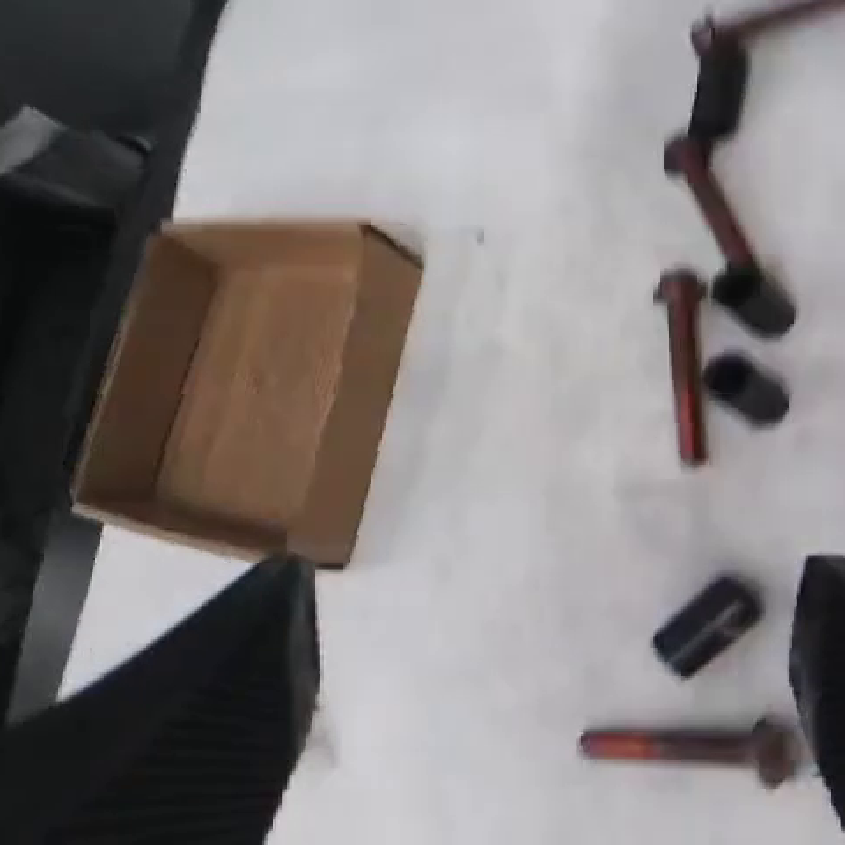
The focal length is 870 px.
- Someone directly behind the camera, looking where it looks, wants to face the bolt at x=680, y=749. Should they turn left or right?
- Right
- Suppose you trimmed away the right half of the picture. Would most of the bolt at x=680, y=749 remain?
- No
